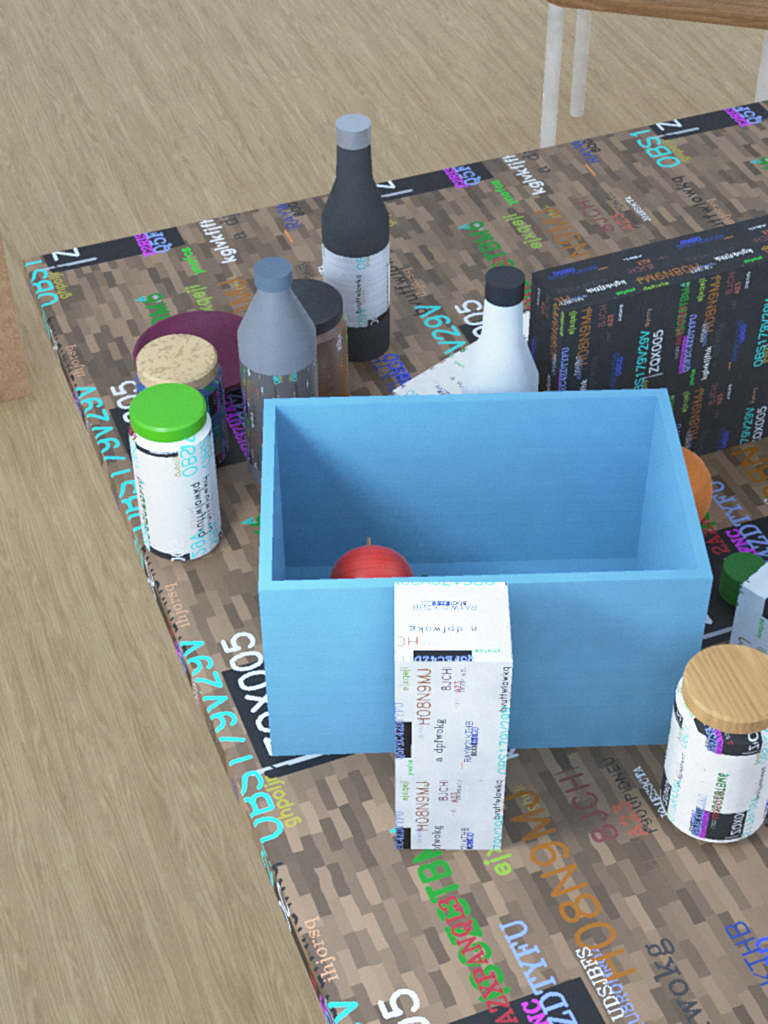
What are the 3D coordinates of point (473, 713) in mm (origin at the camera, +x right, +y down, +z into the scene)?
(57, 127, 1095)

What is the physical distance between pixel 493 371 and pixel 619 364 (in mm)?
119

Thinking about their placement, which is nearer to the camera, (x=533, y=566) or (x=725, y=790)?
(x=725, y=790)

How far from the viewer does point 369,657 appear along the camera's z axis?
3.892 ft

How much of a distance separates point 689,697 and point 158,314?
0.738 meters

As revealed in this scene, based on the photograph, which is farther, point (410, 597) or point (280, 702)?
point (280, 702)

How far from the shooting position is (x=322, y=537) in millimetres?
1372

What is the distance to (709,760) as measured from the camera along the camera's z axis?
3.723 ft

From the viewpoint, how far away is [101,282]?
1691mm

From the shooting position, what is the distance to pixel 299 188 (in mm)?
3415

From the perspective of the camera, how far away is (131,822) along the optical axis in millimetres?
2280

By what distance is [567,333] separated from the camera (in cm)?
133.9

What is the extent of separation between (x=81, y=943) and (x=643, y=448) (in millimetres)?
1160

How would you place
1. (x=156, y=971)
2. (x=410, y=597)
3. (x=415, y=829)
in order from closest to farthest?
(x=410, y=597), (x=415, y=829), (x=156, y=971)

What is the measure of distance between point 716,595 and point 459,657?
14.83 inches

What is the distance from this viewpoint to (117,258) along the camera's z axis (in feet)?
5.646

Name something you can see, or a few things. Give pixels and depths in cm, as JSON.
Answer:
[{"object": "box", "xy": [451, 713], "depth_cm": 109.5}, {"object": "jar", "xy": [719, 745], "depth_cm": 112.1}]

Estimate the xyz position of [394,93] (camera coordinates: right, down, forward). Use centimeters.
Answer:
(2.2, -89.1, 368.8)
